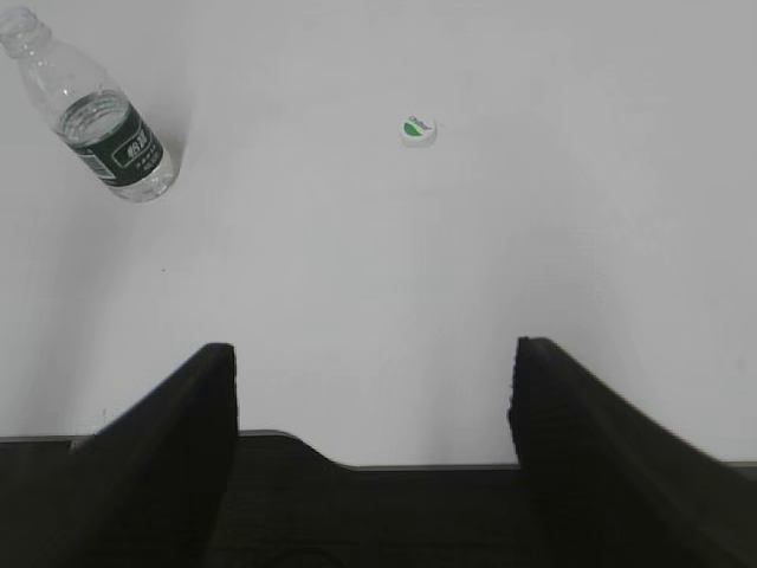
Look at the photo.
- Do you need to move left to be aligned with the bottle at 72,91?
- Yep.
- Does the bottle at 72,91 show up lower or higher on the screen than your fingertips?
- Higher.
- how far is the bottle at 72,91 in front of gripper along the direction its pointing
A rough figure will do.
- 33 centimetres.
